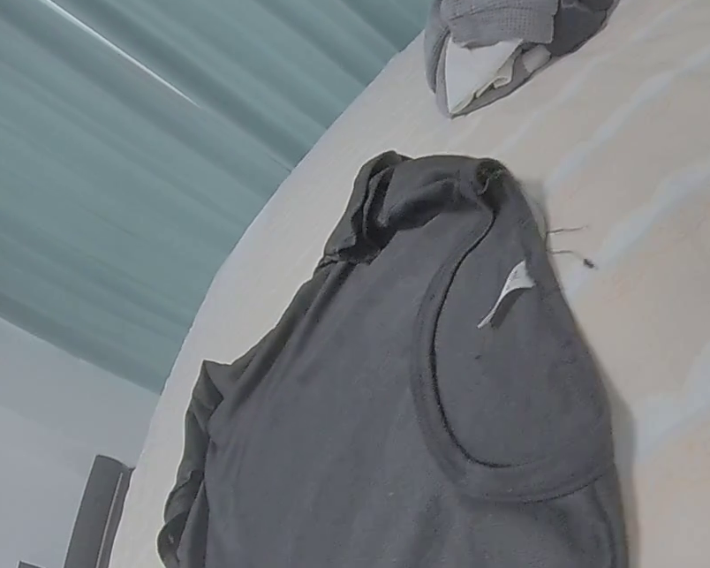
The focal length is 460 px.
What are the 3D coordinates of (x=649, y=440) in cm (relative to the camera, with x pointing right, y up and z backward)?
(7.8, -4.1, -10.1)

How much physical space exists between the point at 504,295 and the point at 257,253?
85.5 cm

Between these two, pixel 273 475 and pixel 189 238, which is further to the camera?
pixel 189 238

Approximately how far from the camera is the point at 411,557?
15.5 cm

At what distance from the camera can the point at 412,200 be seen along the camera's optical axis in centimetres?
28.5

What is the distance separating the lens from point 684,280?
12.0 centimetres

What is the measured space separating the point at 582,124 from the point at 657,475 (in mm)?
200

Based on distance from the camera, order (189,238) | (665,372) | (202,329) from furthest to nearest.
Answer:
(189,238) → (202,329) → (665,372)

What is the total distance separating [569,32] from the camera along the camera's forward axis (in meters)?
0.300

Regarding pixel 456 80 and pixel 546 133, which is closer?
pixel 546 133

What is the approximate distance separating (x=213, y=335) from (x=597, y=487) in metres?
0.912

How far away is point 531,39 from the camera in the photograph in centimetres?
30.2

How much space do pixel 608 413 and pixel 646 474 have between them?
24 millimetres

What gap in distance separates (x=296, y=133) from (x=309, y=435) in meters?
1.607

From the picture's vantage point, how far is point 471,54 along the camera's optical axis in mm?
354

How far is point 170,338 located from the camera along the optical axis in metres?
2.457

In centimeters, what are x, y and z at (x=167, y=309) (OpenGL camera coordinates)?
(-92.0, -9.6, -233.9)

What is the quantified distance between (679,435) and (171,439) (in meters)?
0.861

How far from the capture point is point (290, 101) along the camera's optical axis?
1.685 m

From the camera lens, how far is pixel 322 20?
1508 mm

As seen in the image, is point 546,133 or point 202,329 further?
point 202,329

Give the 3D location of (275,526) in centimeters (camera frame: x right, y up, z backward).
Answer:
(-5.9, -14.6, -27.4)

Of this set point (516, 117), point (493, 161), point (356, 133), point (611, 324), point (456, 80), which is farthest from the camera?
point (356, 133)
